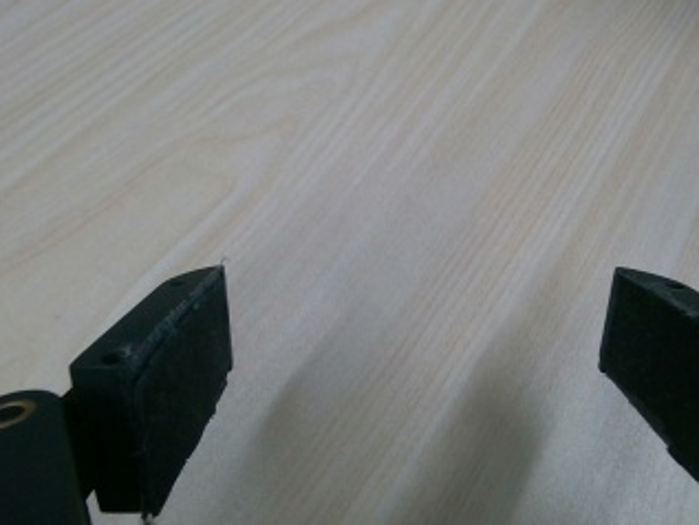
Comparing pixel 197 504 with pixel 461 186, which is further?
pixel 461 186

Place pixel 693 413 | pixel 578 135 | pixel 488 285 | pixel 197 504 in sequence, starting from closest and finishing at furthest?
pixel 693 413 < pixel 197 504 < pixel 488 285 < pixel 578 135

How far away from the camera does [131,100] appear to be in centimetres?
17.5

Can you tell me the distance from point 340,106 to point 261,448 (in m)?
0.113

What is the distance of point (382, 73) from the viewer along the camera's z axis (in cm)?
17.5

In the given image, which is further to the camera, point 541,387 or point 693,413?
point 541,387

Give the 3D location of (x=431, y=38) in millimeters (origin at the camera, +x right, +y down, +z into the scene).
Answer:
(32, -87, 183)

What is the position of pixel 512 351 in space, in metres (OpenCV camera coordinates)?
(0.043, 0.024, 0.124)

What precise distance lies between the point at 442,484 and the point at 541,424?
29 mm

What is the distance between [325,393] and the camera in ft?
0.400

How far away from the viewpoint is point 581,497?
0.107 m

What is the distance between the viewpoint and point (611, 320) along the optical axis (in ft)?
0.295

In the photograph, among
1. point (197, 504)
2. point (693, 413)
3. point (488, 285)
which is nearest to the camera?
point (693, 413)

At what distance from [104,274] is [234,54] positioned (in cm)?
9.7

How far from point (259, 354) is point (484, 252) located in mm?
69

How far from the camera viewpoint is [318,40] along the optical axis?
185 millimetres

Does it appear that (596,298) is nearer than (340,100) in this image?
Yes

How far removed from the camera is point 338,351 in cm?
12.7

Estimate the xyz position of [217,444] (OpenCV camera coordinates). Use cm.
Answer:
(-3.2, 4.4, 11.8)

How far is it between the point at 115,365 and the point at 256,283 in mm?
73

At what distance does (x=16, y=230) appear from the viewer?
150 millimetres

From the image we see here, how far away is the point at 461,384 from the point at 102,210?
12.0 centimetres

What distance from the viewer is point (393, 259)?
139 mm
